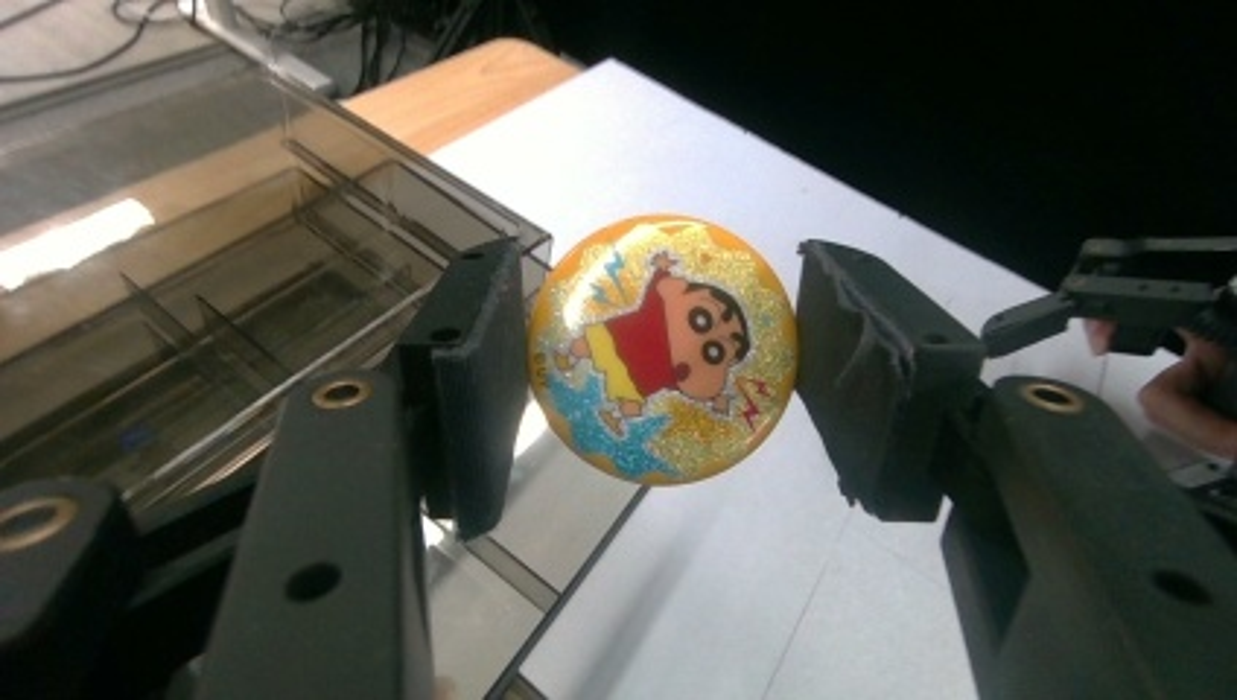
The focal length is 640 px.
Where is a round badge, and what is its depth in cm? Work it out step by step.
Location: (663, 342)
Endpoints: (529, 350), (795, 350)
Size in pixels = 795 − 529 = 266 px
Physical size ≈ 4.0 cm
Distance = focal length × physical size / size in pixels = 640 × 4.0 / 266 = 9.6 cm
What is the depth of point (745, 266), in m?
0.094
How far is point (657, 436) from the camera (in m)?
0.093
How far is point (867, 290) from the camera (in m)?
0.091
